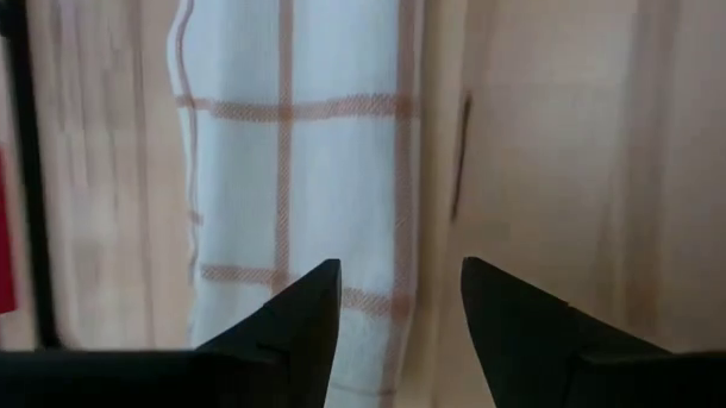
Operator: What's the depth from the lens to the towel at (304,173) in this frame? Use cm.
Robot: 15.5
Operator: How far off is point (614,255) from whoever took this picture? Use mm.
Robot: 90
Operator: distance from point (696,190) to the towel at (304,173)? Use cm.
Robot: 12.1
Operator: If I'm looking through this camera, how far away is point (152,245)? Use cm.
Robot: 28.2
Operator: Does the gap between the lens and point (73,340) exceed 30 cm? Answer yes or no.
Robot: Yes
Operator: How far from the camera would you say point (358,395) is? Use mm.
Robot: 140
